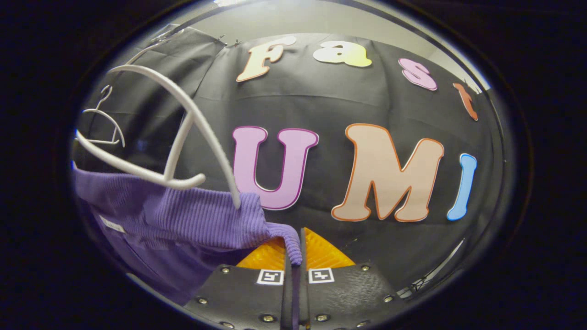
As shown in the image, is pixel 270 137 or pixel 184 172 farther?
pixel 184 172

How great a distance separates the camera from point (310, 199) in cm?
41.2

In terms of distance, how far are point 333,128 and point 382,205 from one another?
290 millimetres

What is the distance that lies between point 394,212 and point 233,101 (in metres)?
0.73

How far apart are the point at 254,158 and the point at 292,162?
0.13m

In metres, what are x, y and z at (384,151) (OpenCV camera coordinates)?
(0.238, -0.051, 0.332)

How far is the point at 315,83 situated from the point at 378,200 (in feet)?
1.50

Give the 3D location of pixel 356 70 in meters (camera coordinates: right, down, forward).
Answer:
(0.222, -0.402, 0.374)

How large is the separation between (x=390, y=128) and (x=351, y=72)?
268 mm

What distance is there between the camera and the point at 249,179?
0.47m

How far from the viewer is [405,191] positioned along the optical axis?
332mm

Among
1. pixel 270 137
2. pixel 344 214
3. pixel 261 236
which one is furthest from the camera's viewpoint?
pixel 270 137

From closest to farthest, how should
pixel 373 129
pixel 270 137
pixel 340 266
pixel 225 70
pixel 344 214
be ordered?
pixel 340 266
pixel 373 129
pixel 344 214
pixel 270 137
pixel 225 70

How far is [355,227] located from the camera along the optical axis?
377mm

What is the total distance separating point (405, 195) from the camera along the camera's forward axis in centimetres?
33.4

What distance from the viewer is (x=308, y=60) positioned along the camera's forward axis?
16.57 inches

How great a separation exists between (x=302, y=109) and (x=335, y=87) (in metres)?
0.14

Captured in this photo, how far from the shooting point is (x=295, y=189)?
424 mm

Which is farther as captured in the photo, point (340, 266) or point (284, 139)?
point (284, 139)

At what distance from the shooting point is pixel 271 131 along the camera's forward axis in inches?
17.50

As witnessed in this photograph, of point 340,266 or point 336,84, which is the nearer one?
point 340,266

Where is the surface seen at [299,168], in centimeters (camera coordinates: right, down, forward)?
(1.4, -0.1, 41.9)

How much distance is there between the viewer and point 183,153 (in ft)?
1.70
